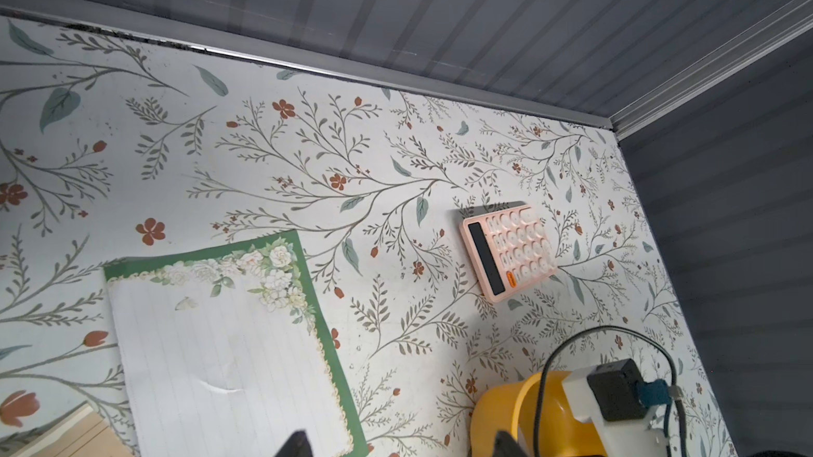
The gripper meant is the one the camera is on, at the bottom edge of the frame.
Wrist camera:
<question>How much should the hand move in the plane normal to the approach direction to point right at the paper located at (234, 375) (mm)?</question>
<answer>left: 109 millimeters; down: 86 millimeters</answer>
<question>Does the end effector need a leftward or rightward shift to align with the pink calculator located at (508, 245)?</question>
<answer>right</answer>
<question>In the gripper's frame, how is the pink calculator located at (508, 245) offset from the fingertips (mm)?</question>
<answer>right: 123 millimeters; down: 82 millimeters; forward: 287 millimeters</answer>
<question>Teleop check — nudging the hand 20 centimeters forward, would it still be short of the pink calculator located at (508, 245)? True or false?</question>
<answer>true</answer>
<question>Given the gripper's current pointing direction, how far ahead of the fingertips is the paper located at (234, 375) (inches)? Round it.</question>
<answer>4 inches</answer>
